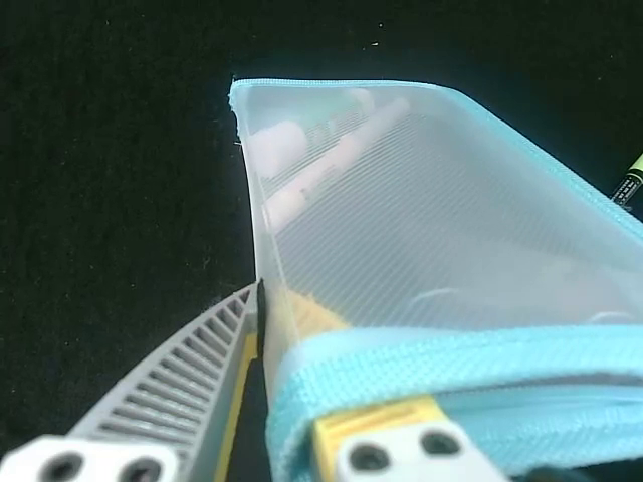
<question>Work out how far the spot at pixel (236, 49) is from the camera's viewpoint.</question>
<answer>About 267 millimeters</answer>
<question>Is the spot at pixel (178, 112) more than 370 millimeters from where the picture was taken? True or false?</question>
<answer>False</answer>
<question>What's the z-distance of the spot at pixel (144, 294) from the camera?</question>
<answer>About 251 millimeters</answer>
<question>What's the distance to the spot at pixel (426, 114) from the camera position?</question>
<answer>About 269 millimeters</answer>
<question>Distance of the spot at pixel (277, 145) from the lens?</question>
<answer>About 243 millimeters</answer>
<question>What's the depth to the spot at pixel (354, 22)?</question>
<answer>About 276 millimeters</answer>
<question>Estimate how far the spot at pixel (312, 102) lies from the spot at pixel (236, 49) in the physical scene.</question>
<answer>About 55 millimeters</answer>
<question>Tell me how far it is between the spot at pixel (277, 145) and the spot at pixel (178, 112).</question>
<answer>About 64 millimeters</answer>
